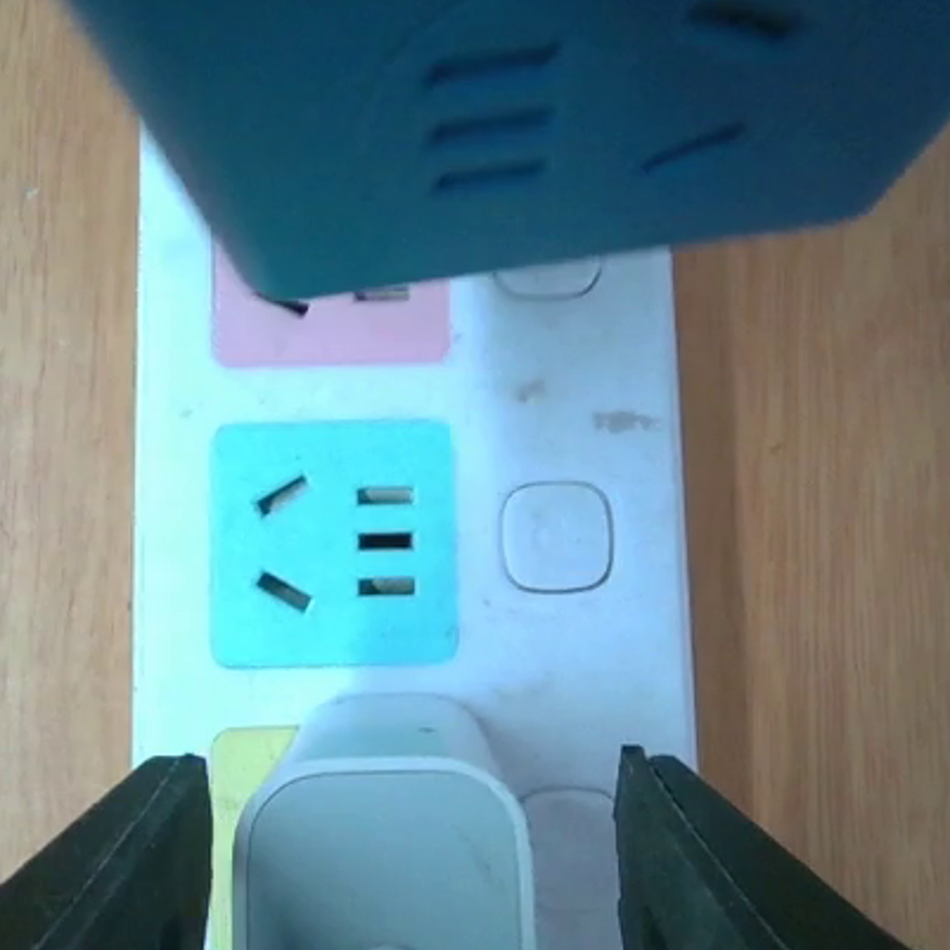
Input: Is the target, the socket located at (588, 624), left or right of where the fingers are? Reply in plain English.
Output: The socket located at (588, 624)? right.
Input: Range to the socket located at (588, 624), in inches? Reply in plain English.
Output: I'd estimate 5.0 inches.
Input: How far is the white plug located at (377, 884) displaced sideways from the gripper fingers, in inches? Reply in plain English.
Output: Around 0.1 inches left.
